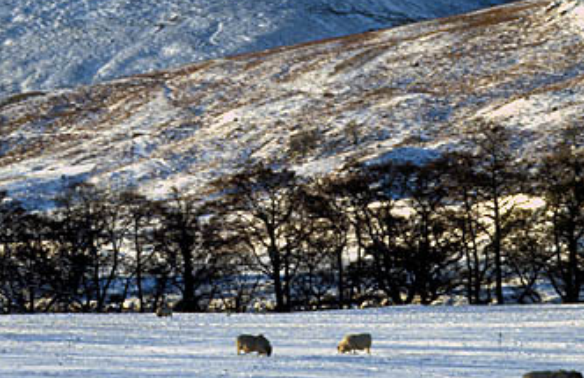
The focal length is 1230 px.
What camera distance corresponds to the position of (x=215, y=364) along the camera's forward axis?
35657mm

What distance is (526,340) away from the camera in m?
42.5

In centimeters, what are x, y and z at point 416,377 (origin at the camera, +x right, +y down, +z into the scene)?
(321, 491, 3219)

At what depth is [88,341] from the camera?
44113mm

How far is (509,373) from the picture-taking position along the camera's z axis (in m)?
32.9

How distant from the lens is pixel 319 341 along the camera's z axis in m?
44.0

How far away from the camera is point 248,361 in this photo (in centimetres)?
3655

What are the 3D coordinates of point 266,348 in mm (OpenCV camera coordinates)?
(-812, 5055, 38657)

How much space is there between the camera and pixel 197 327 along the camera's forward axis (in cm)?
5180

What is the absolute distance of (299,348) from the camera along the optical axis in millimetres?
41273

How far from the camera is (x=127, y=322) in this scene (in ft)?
182

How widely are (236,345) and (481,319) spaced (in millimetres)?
16062

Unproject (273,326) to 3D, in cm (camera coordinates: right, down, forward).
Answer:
(-81, 593, 5290)
